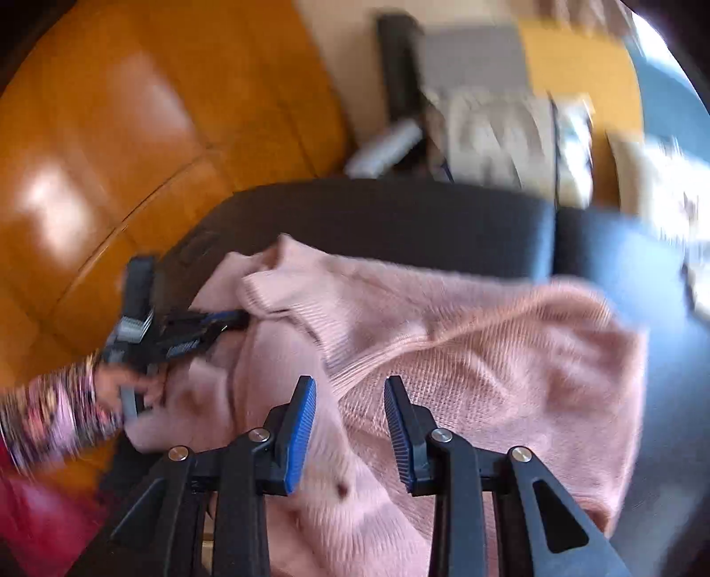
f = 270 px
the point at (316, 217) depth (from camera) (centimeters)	36.8
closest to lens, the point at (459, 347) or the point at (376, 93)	point at (459, 347)
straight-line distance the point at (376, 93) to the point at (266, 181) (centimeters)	62.1
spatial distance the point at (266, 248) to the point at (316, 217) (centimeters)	8.5
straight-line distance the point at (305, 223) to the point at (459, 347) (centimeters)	28.1
